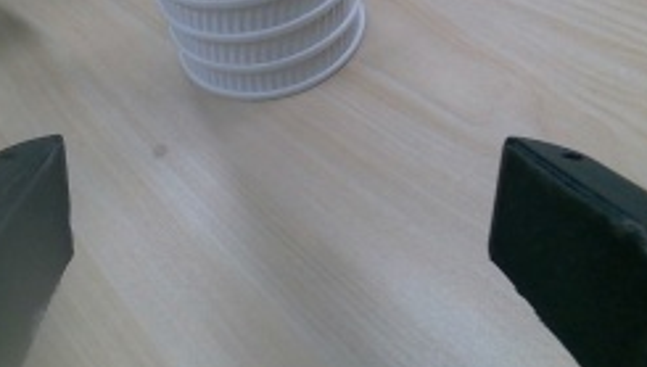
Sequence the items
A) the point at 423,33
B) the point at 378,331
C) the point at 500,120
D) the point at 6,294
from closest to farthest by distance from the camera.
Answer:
1. the point at 6,294
2. the point at 378,331
3. the point at 500,120
4. the point at 423,33

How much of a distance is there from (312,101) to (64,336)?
0.380 feet

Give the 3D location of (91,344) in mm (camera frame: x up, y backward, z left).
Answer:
(-48, -167, 69)

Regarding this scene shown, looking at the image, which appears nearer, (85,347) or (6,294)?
(6,294)

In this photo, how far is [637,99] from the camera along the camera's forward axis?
0.20 meters

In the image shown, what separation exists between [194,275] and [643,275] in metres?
0.13

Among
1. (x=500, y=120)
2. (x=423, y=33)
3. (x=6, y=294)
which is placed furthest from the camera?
(x=423, y=33)

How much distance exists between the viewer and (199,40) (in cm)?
19.7

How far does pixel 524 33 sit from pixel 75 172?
17.5 cm

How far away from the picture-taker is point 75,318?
0.564 feet

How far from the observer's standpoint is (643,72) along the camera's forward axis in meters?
0.20

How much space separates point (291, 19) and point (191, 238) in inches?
3.15

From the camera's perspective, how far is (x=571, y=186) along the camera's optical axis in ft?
0.29

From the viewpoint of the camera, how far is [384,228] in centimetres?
18.0

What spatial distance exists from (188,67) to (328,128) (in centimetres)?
6.1

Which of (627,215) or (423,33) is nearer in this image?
(627,215)

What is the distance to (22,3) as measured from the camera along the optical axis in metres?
0.28

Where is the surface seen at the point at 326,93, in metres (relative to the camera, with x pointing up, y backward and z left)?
(0.034, -0.215, 0.000)

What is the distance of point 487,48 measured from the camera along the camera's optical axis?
0.718 feet

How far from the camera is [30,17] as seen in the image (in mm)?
270

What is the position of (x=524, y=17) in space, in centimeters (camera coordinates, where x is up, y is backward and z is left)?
(6.3, -22.6, -7.5)

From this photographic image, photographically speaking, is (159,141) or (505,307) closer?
(505,307)

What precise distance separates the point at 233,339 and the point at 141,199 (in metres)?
0.06
